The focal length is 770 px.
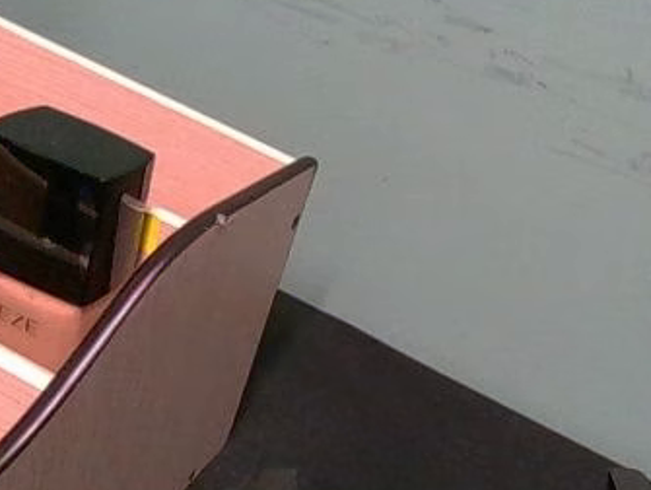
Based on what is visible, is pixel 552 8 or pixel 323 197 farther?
pixel 323 197

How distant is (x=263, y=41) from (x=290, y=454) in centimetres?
22.0

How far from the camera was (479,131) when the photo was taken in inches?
15.40

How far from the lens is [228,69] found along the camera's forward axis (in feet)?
1.436

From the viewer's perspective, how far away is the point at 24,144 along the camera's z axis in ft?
0.663

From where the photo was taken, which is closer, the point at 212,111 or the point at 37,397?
the point at 37,397

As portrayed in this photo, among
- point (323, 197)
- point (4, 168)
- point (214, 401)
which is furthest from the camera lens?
point (323, 197)

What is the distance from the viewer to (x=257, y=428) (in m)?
0.349

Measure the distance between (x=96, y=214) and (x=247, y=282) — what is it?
7.0 cm

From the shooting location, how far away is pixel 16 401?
0.194 m

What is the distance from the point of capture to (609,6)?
346 millimetres

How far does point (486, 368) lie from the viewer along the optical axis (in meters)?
0.434

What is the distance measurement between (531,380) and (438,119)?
6.17 inches

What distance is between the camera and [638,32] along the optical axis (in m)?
0.344

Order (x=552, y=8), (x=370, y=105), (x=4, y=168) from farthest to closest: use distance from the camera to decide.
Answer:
(x=370, y=105) → (x=552, y=8) → (x=4, y=168)

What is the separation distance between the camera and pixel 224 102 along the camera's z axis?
0.446m

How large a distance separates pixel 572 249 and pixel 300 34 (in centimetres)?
18.5

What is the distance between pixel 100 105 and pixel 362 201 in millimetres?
175

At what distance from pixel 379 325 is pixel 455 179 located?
0.338 feet

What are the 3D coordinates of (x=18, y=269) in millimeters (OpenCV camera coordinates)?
(-82, 7, 218)

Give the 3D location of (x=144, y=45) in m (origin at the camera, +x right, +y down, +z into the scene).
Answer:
(-0.103, -0.115, 0.456)

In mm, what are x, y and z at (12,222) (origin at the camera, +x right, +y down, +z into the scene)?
(-82, -6, 212)

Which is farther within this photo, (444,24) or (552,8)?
(444,24)
